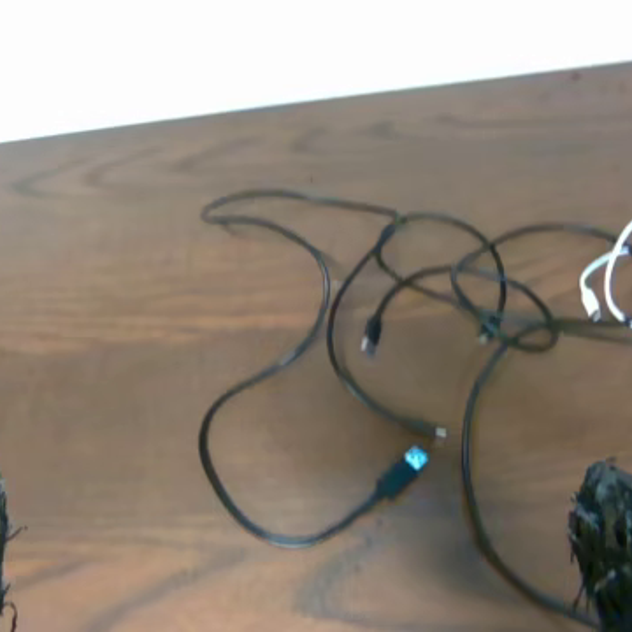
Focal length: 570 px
[request] gripper has to go right for the small plug at <409, 466>? True or false?
[reply] True
[request] What distance separates the small plug at <409, 466> from the camera? (Unit: centimetres) Tell me briefly.
[reply] Roughly 39.3 centimeters from the viewpoint.
